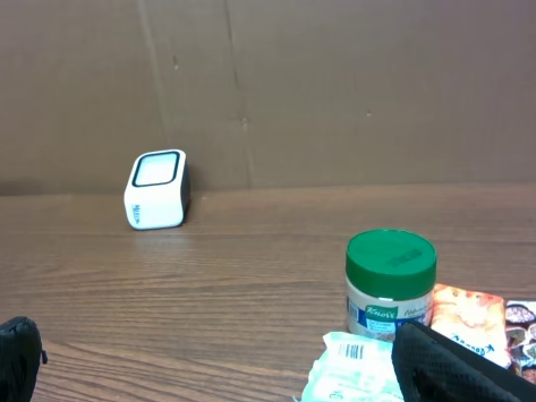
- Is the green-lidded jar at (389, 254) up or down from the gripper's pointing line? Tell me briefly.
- You'd move down.
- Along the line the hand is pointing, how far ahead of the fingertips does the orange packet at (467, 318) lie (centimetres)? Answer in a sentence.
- The forward offset of the orange packet at (467, 318) from the gripper's fingertips along the gripper's axis is 15.1 centimetres.
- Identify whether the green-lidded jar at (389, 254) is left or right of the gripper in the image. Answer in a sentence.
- In this image, the green-lidded jar at (389, 254) sits on the gripper's right.
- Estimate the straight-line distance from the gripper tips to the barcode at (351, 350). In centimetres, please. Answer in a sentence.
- The separation between the fingertips and the barcode at (351, 350) measures 23.2 centimetres.
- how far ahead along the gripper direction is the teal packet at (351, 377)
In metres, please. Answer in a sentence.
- The remaining forward travel before the fingers are even with the teal packet at (351, 377) is 0.117 metres.
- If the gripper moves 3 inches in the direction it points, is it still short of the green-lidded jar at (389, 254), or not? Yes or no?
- yes
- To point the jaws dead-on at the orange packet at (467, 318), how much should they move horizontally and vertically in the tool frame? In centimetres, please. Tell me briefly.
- You'd move 19.3 centimetres to the right and 13.0 centimetres down.
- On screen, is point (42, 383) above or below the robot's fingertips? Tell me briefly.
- Point (42, 383) appears below the robot's fingertips in the image.
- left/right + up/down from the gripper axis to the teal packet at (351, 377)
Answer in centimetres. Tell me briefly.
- Go 9.5 centimetres to the right and 15.4 centimetres down.
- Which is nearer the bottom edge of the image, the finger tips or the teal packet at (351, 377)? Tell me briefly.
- The teal packet at (351, 377) is nearer the bottom of the image than the finger tips.
